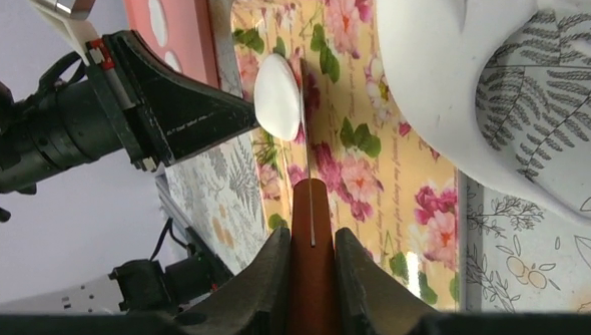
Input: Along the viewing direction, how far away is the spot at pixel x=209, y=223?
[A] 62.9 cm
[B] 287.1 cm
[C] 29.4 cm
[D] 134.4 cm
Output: [A]
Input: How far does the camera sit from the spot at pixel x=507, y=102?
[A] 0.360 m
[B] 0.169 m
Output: [B]
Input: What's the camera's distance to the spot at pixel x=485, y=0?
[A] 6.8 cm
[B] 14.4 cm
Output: [B]
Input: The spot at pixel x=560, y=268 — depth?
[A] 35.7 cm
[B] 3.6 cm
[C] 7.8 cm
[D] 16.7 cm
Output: [D]
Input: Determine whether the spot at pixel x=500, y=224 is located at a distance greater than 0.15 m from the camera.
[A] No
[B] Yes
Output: [B]
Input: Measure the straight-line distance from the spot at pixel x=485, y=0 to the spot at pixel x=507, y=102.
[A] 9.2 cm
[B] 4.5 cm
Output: [B]
